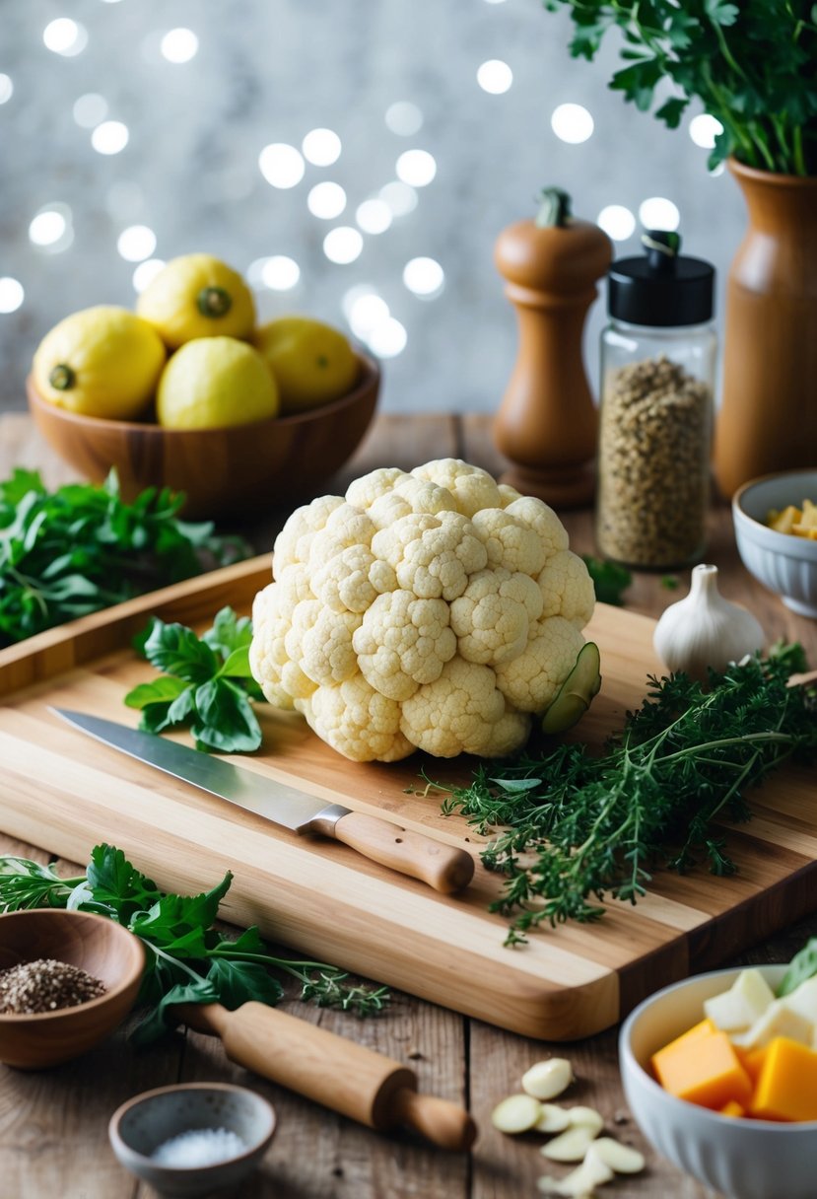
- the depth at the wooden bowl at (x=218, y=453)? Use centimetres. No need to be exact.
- Around 126 centimetres.
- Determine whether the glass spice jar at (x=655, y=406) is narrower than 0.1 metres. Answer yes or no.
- yes
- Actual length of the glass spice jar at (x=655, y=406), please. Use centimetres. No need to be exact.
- 18 centimetres or so.
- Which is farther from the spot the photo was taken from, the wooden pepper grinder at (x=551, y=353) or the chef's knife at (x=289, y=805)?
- My answer is the wooden pepper grinder.
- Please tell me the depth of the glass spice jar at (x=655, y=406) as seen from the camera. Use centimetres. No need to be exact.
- The glass spice jar at (x=655, y=406) sits about 122 centimetres away.
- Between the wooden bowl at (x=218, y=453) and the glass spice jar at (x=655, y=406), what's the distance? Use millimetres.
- Straight line: 241 millimetres.
